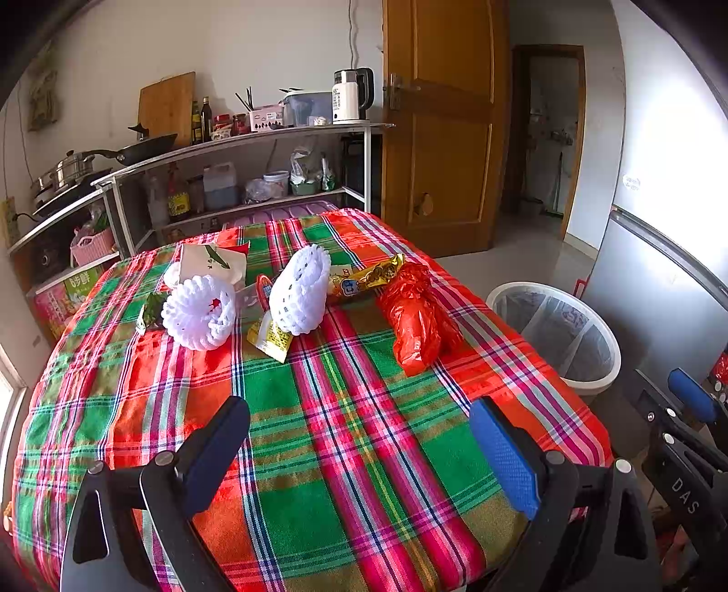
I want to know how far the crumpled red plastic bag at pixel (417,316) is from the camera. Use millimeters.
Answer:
213mm from the camera.
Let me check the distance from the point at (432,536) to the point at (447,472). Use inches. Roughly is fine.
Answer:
About 2in apart.
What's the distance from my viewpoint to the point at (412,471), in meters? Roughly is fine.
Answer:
Roughly 0.16m.
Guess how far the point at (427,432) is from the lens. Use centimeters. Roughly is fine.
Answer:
That's 18cm.
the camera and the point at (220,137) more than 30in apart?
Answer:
yes
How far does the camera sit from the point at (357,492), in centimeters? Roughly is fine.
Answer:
Maybe 15cm.
